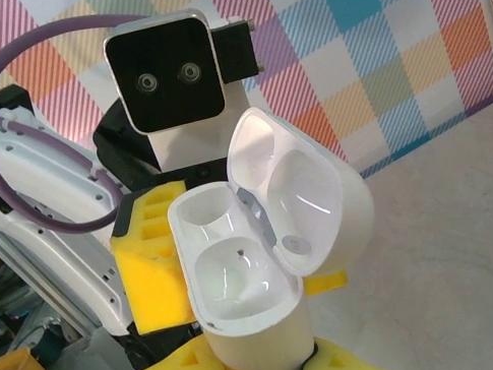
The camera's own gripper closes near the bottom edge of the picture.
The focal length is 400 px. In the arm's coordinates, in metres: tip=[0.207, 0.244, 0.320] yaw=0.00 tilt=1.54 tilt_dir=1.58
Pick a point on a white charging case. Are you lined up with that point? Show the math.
White charging case: at (292, 216)
Spot straight below the gripper: (262, 365)
Offset right in the picture ≈ 0.021 m
Offset up in the picture ≈ 0.008 m
Picture right, in the arm's axes = (cos(yaw), sin(yaw)) = (cos(0.00), sin(0.00)) = (1.000, 0.000)
Picture up, in the arm's axes = (-sin(yaw), cos(yaw)) = (0.000, 1.000)
Move = offset right · picture right + offset up · picture up = 0.021 · (1.000, 0.000) + 0.008 · (0.000, 1.000) = (0.021, 0.008) m
Goal = tip + move = (0.207, 0.244) + (0.021, 0.008) = (0.228, 0.252) m
Distance to move = √(0.021² + 0.008²) = 0.022 m
Lined up (within 0.02 m)? 0.022 ≥ 0.02, so no
